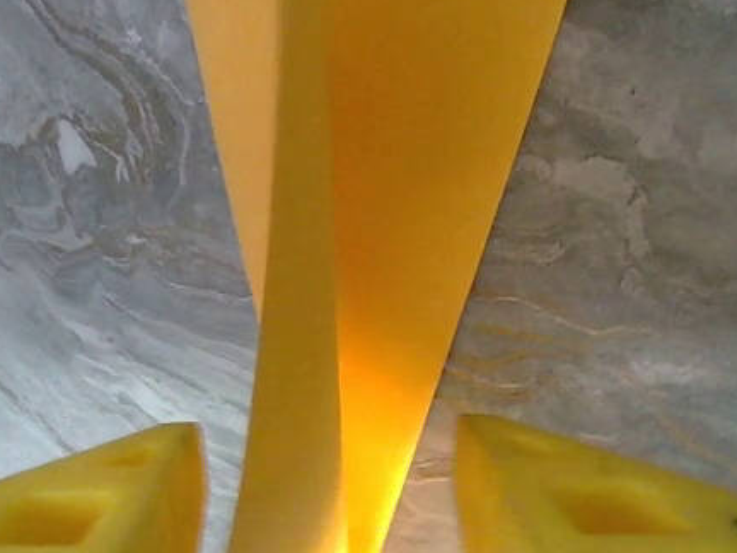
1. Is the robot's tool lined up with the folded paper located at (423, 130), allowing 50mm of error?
Yep
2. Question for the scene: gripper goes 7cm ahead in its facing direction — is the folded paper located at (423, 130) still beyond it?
Nope
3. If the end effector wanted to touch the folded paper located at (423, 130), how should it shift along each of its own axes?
17mm right; 32mm up; 42mm forward
